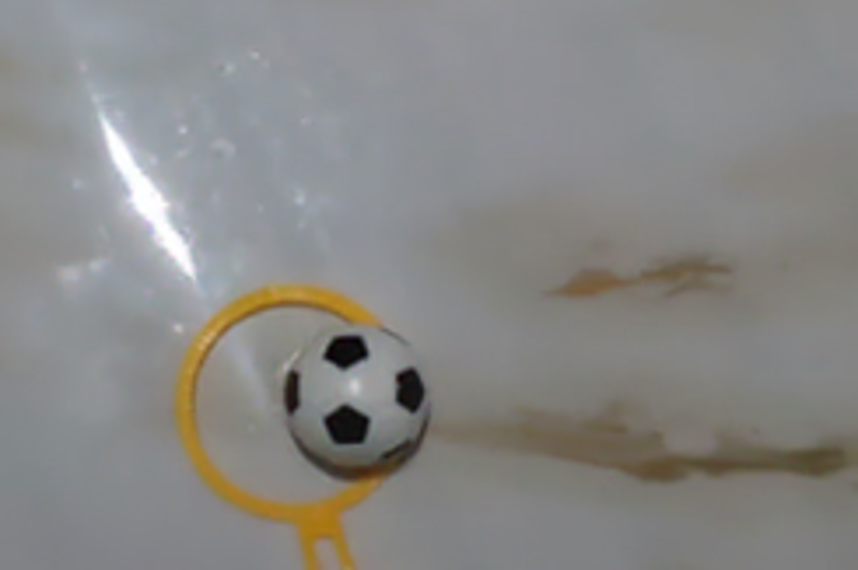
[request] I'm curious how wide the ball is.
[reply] Probably around 3.3 centimeters.
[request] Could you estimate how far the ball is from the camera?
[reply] Close to 37.0 centimeters.
